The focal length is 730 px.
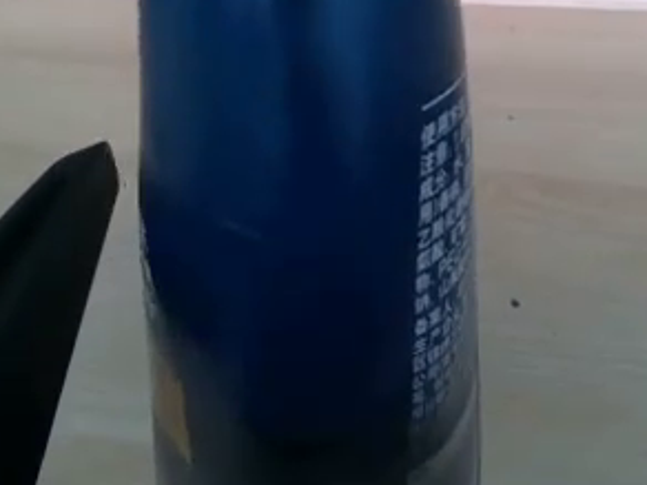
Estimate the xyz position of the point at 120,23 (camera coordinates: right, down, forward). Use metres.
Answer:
(-0.121, -0.132, 0.432)

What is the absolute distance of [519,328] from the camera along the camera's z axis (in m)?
0.20

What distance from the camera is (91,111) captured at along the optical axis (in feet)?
1.08

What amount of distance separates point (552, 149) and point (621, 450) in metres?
0.13

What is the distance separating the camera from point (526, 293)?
208 millimetres

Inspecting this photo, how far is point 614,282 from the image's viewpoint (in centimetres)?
20.9

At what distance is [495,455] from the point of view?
0.550 ft

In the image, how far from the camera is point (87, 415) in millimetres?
187

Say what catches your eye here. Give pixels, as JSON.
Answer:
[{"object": "tube", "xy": [300, 171]}]

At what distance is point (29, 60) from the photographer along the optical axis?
384 millimetres

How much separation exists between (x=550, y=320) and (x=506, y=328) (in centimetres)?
1.3

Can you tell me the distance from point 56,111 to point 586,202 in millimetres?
233

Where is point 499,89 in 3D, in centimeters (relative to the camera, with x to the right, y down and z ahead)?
(7.8, -6.8, 31.4)

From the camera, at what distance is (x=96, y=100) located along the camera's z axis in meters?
0.34

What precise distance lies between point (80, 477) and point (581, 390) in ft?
0.40
